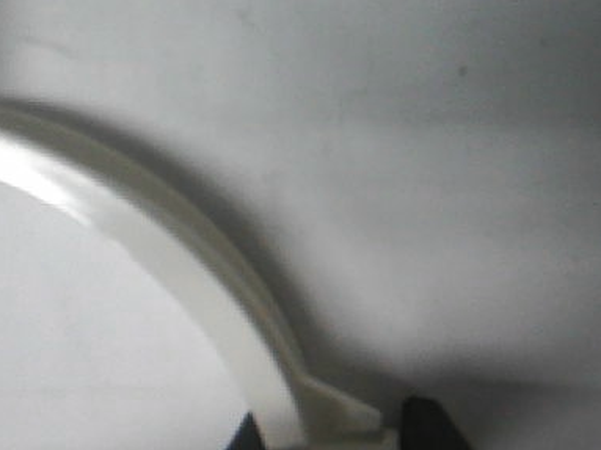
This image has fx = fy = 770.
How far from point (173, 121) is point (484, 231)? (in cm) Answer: approx. 5.2 cm
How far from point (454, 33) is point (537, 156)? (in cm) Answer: approx. 2.3 cm
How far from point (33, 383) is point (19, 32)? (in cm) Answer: approx. 5.7 cm
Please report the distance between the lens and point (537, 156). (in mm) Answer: approx. 119 mm
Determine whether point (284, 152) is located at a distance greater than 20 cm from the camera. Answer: no
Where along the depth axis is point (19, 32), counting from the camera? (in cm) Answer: approx. 12.2 cm
